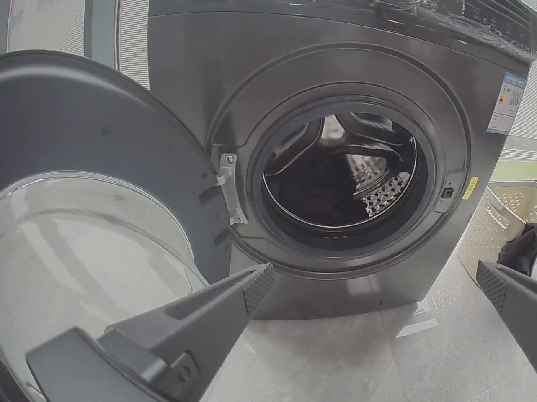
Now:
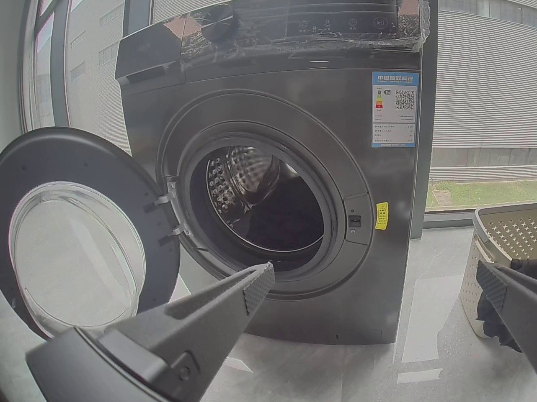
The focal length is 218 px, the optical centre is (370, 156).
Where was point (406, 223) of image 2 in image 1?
[480, 194]
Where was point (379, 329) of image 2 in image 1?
[419, 290]
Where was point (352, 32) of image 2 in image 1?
[507, 36]
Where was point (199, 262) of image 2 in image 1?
[246, 253]
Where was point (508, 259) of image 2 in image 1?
[522, 222]
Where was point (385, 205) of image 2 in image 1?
[475, 179]
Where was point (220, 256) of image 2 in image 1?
[284, 243]
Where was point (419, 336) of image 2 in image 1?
[436, 292]
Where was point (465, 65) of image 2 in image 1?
hidden
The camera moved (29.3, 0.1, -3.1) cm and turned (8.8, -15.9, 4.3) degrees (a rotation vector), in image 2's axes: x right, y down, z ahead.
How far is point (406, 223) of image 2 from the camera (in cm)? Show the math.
Same point in image 1: (480, 194)
Lens distortion: too large to triangulate
Depth by eye: about 37.2 cm
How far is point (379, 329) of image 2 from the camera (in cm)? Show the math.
Same point in image 1: (419, 290)
Lens distortion: too large to triangulate
Depth by eye: about 48.0 cm
